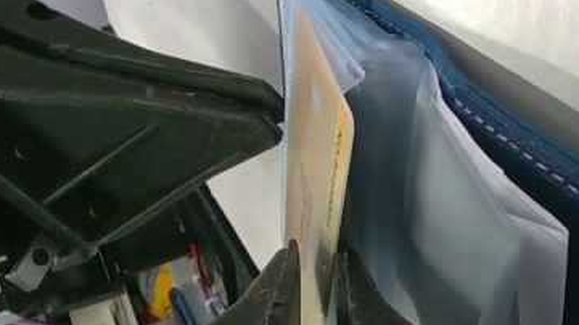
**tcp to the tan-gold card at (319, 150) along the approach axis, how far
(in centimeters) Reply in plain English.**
Around 1.7 centimetres forward.

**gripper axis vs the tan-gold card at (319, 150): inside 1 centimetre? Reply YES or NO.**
NO.

